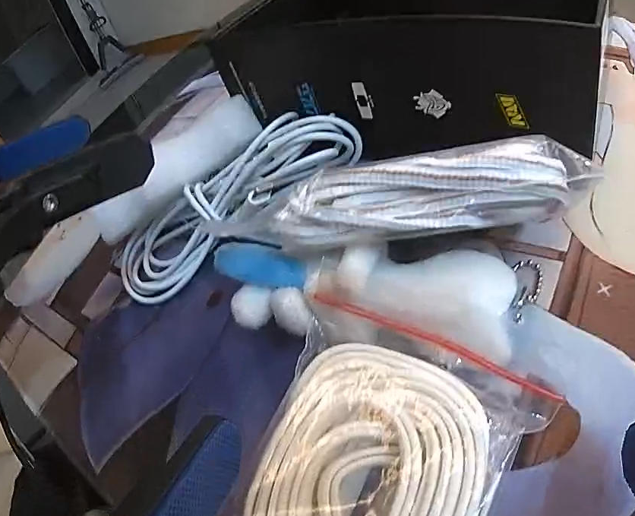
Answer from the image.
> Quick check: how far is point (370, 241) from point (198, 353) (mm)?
89 millimetres
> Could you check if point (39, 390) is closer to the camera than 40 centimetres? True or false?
true
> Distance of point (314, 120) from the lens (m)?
0.186 metres
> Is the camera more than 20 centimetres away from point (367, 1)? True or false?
true
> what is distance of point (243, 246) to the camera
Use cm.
15.7 centimetres
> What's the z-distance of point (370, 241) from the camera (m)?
0.138 metres
